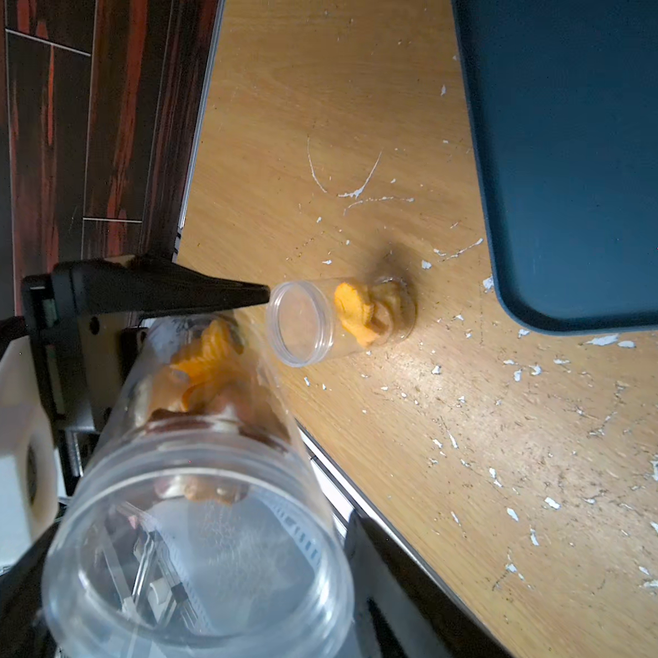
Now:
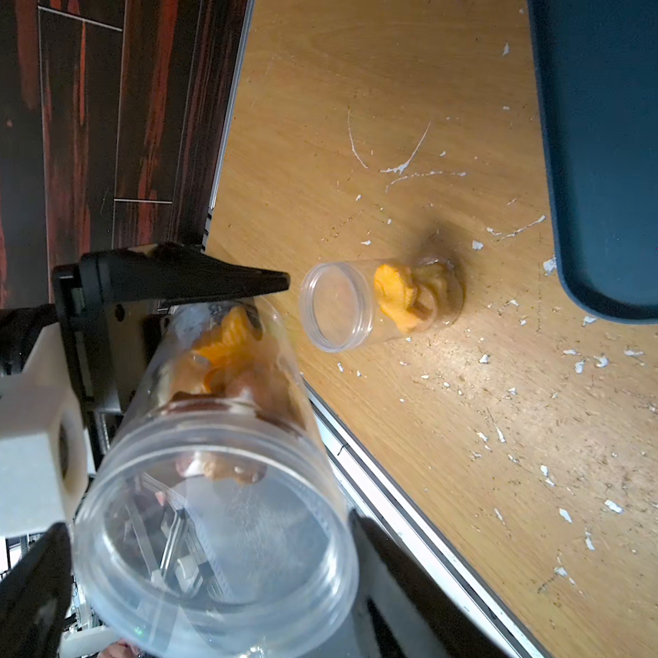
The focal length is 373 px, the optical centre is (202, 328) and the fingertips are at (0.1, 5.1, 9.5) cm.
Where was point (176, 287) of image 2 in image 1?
[154, 299]
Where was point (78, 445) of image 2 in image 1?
[48, 468]
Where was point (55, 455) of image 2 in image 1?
[22, 480]
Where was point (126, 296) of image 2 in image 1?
[101, 308]
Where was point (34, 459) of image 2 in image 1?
out of view
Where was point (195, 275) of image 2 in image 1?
[173, 287]
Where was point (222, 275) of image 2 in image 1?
[200, 287]
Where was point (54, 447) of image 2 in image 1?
[21, 471]
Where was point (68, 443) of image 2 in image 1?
[36, 465]
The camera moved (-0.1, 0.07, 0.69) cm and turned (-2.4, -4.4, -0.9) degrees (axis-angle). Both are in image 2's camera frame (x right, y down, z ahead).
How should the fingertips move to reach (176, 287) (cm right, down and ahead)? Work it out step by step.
In image 1: (154, 299)
Lens distortion: small
Without the rotation = (154, 299) rotated by (2.4, 4.4, 0.9) degrees = (183, 283)
Parallax in x = 183 − 176 = 7 px, too small to triangulate
Estimated depth ≈ 15.2 cm
Right of the camera = (x − centre x) × depth ÷ focal length = (176 − 202) × 15.2 ÷ 373 = -1.1 cm
Down from the camera = (y − centre y) × depth ÷ focal length = (287 − 328) × 15.2 ÷ 373 = -1.7 cm
From the fingertips = (right, down, depth) − fingertips = (-1.1, -1.7, 15.2) − (0.1, 5.1, 9.5) = (-1.2, -6.8, 5.7) cm
If I closed now, would that point be between the fingertips? no
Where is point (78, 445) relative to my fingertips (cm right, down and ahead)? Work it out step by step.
In image 1: (48, 468)
Lens distortion: small
Without the rotation = (48, 468) rotated by (2.4, 4.4, 0.9) degrees = (81, 445)
Parallax in x = 81 − 78 = 3 px, too small to triangulate
Estimated depth ≈ 11.4 cm
Right of the camera ≈ -3.8 cm
Down from the camera ≈ 3.4 cm
From the fingertips = (right, down, depth) − fingertips = (-3.8, 3.4, 11.4) − (0.1, 5.1, 9.5) = (-3.9, -1.7, 1.9) cm
If I closed now, would that point be between the fingertips? no
